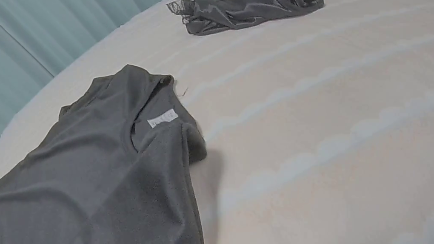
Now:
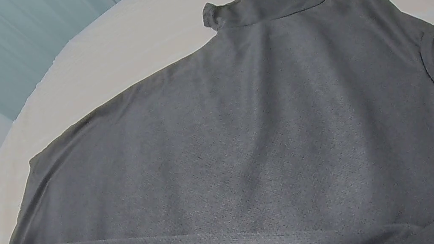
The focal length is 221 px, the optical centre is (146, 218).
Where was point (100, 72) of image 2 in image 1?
[8, 162]
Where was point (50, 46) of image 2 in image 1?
[2, 116]
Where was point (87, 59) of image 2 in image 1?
[10, 145]
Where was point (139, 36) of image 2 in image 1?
[32, 132]
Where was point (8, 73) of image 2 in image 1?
out of view
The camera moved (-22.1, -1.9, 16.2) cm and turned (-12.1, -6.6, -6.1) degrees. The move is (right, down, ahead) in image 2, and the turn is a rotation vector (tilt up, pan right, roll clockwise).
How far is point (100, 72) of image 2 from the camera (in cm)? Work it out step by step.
Match in image 1: (8, 162)
Lens distortion: too large to triangulate
Depth by eye ≈ 41.6 cm
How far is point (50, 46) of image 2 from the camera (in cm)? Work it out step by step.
Match in image 1: (2, 116)
Lens distortion: too large to triangulate
Depth by eye ≈ 136.4 cm
